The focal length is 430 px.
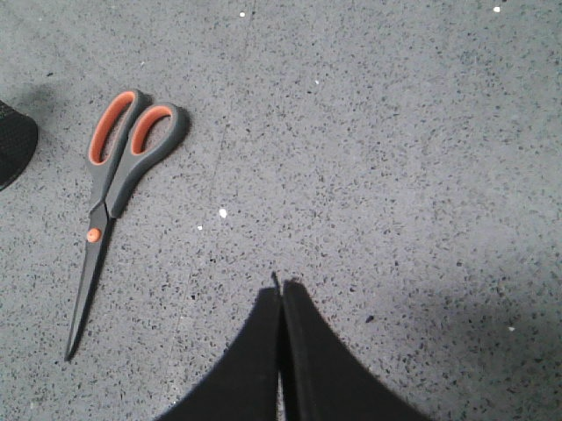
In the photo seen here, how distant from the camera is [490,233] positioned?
220 millimetres

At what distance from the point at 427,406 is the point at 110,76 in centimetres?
34.4

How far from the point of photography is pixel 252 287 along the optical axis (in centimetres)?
25.1

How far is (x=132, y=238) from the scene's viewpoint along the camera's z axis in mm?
295

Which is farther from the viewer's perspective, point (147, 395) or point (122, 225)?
point (122, 225)

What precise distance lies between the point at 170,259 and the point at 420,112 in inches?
7.12

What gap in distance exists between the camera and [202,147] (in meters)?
0.307

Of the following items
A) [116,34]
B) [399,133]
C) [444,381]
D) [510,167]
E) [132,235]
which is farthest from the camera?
[116,34]

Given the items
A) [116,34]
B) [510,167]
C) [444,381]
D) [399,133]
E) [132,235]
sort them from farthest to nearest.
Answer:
[116,34]
[132,235]
[399,133]
[510,167]
[444,381]

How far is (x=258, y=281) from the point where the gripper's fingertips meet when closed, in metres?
0.136

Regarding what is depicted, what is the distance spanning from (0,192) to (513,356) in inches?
15.08

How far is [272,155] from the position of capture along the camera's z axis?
0.284 metres

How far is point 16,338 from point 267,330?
0.912 feet

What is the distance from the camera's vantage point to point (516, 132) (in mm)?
237

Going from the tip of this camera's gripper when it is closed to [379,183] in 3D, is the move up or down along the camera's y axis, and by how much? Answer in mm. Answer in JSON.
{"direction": "up", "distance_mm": 42}

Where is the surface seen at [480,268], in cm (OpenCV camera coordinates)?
(9.8, 3.4, 21.5)

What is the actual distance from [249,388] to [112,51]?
1.275ft

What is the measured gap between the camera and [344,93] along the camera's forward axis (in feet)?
0.938

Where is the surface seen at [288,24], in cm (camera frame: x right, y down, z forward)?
(0.3, -13.4, 32.9)

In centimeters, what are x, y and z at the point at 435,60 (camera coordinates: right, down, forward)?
(9.6, -8.9, 27.3)

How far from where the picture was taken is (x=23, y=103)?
399 mm

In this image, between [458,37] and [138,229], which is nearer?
[458,37]

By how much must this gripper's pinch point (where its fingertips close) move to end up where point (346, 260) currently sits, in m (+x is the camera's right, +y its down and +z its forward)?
(0.034, 0.001, 0.122)

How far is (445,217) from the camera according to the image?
0.231 meters

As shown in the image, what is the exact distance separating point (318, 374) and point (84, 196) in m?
0.299

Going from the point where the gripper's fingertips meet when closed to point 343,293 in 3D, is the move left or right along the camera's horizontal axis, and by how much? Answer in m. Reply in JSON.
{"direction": "right", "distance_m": 0.031}

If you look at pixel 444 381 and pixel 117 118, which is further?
pixel 117 118
